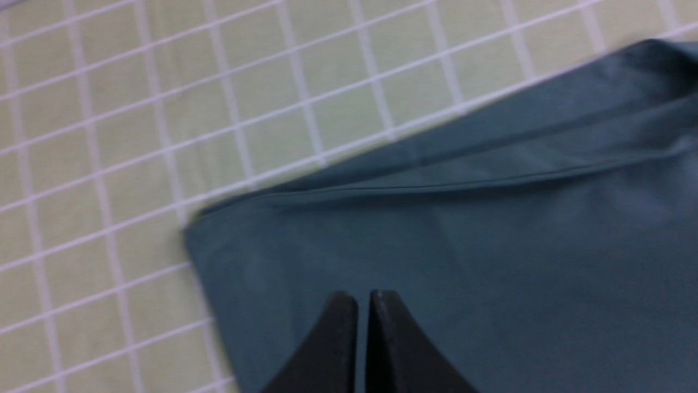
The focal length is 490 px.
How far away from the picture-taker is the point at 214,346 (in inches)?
12.06

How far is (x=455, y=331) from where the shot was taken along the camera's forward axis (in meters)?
0.30

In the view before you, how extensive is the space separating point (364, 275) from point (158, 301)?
0.13m

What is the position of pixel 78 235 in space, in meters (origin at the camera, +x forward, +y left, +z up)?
(0.327, 0.180, -0.022)

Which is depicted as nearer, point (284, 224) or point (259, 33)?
point (284, 224)

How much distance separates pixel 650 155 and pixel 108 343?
0.35 m

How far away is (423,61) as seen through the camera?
332 mm

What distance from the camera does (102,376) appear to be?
30.9 centimetres

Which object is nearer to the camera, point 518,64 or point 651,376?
point 651,376

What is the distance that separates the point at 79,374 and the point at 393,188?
229 mm

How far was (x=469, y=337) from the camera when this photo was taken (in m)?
0.29

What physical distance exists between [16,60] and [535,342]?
15.78 inches

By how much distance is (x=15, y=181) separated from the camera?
0.34m

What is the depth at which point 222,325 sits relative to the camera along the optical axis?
308 millimetres

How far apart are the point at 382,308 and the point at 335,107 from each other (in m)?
0.24

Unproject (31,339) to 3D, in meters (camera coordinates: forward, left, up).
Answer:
(0.316, 0.205, -0.088)

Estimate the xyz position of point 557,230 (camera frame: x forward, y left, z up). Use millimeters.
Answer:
(298, -125, -16)

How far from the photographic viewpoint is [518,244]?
29.9 centimetres

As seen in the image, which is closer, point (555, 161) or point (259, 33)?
point (555, 161)

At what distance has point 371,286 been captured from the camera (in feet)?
1.00

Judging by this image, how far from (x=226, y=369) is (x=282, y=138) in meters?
0.15
